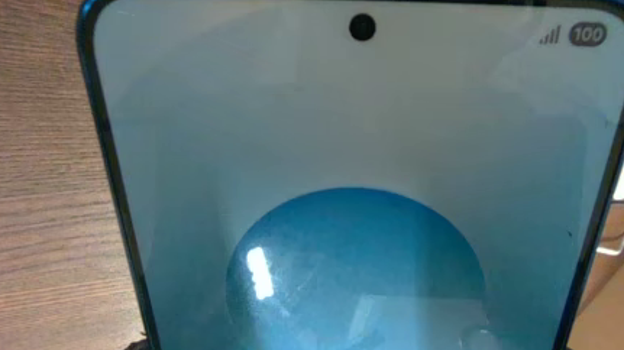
Say the depth of point (222, 346). Measure in inches. Round it. Leave out the unit.
3
What distance separates point (104, 256) from the camera? Measure in inches. Round it. Leave out the unit.
8
How far away does point (225, 334) sit from the point where this was shot? Measure in inches. Round it. Leave out the unit.
3
How do point (621, 239) and point (521, 168) compare, which is closer to the camera?
point (521, 168)
